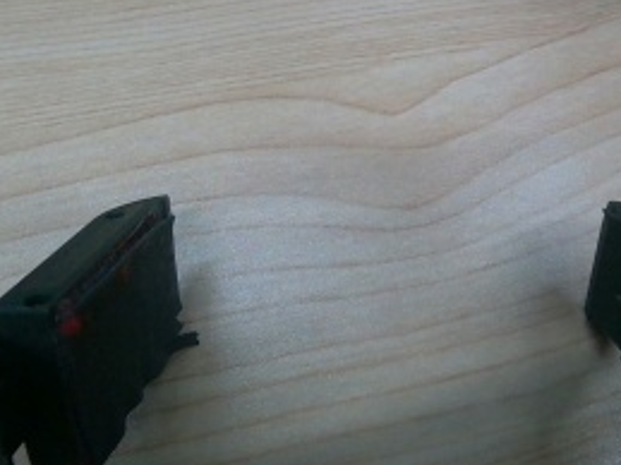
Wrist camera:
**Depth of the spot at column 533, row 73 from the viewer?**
123 mm

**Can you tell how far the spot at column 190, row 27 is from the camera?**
133 mm

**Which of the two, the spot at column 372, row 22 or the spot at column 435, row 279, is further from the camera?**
the spot at column 372, row 22

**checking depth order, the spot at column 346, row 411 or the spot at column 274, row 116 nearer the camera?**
the spot at column 346, row 411

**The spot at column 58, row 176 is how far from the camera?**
115 mm

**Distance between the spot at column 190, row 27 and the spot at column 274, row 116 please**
36 mm

